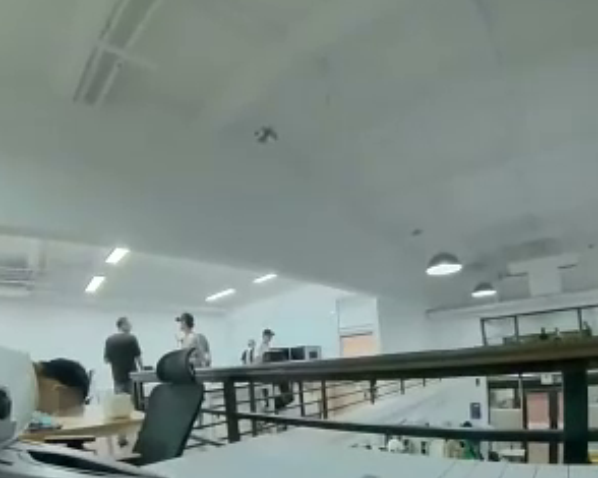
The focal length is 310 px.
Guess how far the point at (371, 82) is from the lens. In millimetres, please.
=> The point at (371, 82) sits about 3014 millimetres away.
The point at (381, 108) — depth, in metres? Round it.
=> Roughly 3.28 metres from the viewpoint.
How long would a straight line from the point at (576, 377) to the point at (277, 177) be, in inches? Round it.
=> ~146 inches
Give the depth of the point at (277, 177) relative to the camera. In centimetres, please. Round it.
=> 394 centimetres, roughly.
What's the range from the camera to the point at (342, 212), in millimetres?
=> Roughly 4605 millimetres.
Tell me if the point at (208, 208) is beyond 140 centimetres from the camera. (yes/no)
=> yes
